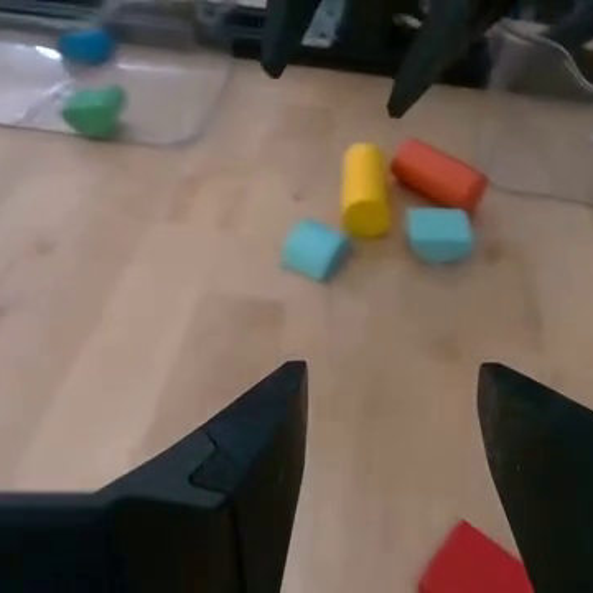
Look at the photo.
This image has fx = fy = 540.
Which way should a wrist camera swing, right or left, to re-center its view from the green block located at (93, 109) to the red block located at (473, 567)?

right

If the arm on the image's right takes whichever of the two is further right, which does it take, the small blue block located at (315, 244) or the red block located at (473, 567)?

the red block

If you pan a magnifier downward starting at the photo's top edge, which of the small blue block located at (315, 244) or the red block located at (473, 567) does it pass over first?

the small blue block

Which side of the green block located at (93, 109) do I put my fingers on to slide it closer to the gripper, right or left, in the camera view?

left

